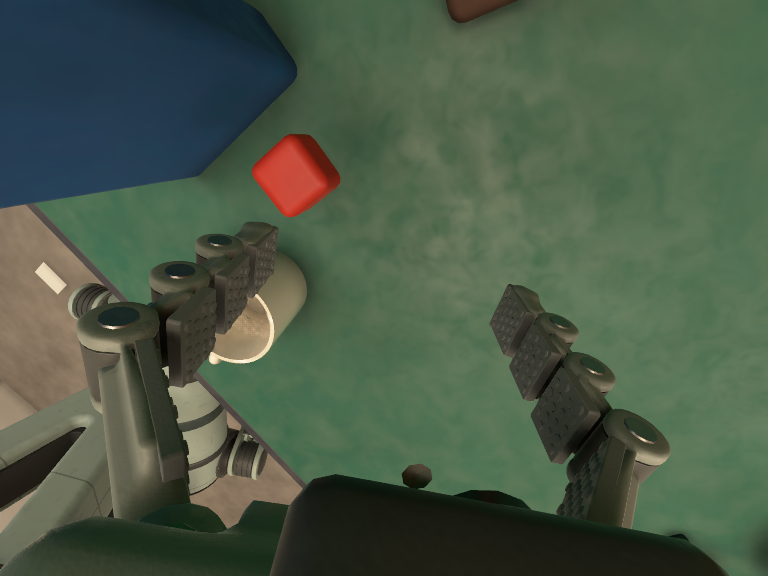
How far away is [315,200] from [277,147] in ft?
0.133

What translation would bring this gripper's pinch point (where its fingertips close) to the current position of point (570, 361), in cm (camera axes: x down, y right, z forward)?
(2.4, 5.6, -3.9)

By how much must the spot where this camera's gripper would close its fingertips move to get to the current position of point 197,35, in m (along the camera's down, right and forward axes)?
(-0.143, -0.109, 0.052)

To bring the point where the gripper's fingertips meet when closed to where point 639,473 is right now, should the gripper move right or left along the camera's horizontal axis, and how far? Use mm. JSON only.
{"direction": "right", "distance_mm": 60}

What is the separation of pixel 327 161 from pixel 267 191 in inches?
1.87

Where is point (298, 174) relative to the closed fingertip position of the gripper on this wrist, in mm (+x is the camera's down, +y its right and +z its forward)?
(-74, -59, 84)

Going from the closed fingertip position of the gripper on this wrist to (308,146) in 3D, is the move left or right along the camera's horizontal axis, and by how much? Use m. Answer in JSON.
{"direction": "left", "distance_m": 0.053}

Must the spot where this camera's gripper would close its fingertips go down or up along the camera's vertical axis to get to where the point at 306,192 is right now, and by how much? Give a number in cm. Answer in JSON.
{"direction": "up", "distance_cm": 6.3}

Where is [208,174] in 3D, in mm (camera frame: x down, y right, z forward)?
(-124, -191, 386)

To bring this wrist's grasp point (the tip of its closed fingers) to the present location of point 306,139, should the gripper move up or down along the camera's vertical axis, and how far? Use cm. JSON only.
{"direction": "up", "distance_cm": 10.0}

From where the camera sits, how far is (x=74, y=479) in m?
0.534

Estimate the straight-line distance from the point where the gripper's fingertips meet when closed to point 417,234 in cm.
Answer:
23.3

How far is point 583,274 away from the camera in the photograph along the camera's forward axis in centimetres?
36.1

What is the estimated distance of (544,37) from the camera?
291 millimetres

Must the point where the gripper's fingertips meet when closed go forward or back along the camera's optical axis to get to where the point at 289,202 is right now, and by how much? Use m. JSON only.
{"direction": "forward", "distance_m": 0.092}

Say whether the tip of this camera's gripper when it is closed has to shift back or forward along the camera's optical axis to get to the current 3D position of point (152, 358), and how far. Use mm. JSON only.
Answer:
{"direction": "back", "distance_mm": 77}

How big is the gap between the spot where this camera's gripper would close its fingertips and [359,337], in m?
0.295

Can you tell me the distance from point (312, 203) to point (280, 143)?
4.3cm

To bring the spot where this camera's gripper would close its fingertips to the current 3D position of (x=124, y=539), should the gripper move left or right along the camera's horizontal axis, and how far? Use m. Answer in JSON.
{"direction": "left", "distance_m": 0.028}

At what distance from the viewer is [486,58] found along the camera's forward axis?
0.304 meters
